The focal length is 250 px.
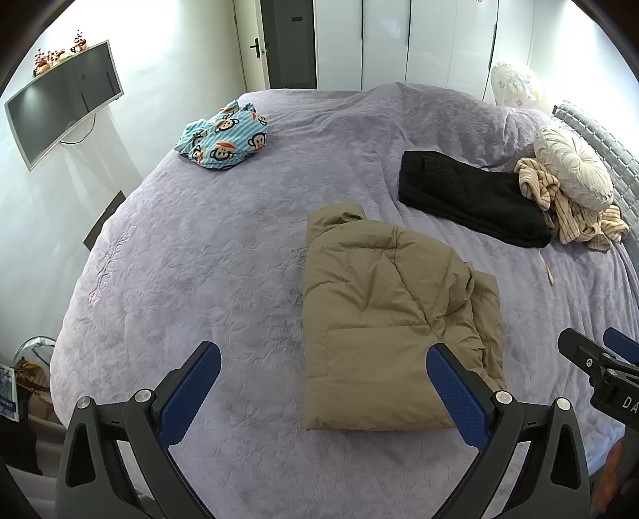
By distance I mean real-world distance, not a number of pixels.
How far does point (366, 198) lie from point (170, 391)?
566 millimetres

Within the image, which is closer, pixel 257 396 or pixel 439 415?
pixel 439 415

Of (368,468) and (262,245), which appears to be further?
(262,245)

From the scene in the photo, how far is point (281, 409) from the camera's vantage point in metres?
0.31

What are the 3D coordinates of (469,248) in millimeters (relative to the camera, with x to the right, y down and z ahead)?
(342, -54, 493)

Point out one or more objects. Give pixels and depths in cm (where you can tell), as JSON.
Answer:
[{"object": "round cream cushion", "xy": [575, 168]}, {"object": "grey quilted headboard", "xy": [599, 136]}, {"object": "lavender bed cover", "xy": [240, 240], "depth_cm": 48.9}, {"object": "door", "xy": [276, 44]}, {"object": "wall-mounted television", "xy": [60, 104]}]

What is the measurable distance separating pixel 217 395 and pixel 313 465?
17.6cm

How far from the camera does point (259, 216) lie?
526mm

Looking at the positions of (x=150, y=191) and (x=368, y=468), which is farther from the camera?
(x=150, y=191)

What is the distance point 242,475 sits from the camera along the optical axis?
249 millimetres

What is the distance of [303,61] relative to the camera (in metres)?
2.43

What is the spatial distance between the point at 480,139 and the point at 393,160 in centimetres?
37.9

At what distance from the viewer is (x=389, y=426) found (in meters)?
0.23

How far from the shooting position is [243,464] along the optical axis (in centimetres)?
25.9

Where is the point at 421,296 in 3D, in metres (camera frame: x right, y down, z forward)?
(0.124, 0.030, 0.285)

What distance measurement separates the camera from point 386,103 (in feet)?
2.45

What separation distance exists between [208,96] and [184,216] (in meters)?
1.85

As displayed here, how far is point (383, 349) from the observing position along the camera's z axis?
26.1 cm
